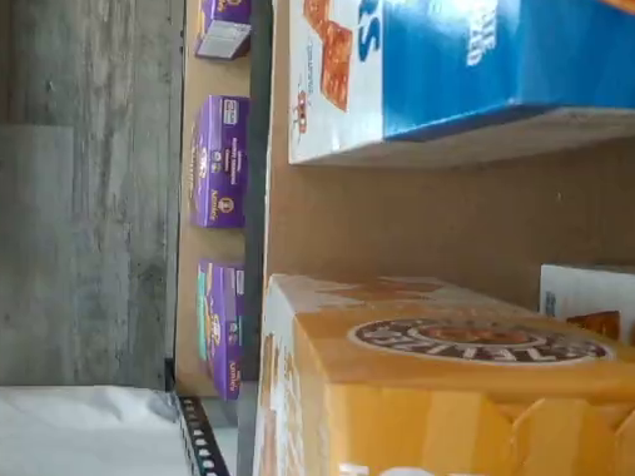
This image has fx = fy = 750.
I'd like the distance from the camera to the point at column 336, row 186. About 347 mm
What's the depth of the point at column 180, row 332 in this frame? About 989 mm
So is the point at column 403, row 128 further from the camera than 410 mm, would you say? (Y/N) N
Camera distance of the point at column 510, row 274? About 369 mm
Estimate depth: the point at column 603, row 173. About 380 mm
